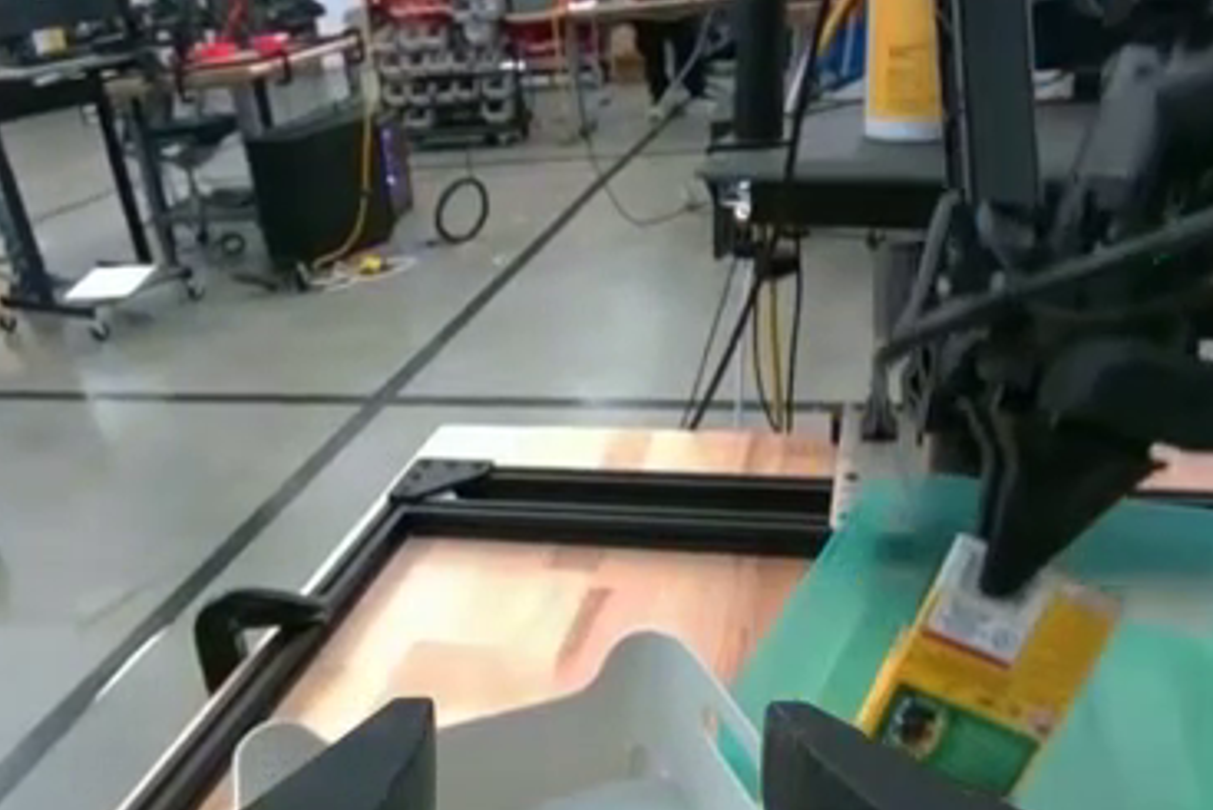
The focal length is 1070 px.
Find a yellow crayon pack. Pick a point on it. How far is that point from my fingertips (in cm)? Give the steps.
Where the fingertips would meet: at (601, 742), depth ≈ 11.0 cm
Yellow crayon pack: at (989, 662), depth ≈ 41.4 cm
Ahead = object depth - fingertip depth = 41.4 - 11.0 = 30.4 cm
Right of the fingertips ≈ 17.9 cm
Down from the fingertips ≈ 2.3 cm
Total distance = √(ahead² + right² + down²) = √(30.4² + 17.9² + 2.3²) = 35.4 cm
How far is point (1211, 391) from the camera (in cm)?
32.1
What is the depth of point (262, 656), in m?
0.604
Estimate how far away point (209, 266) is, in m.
4.427
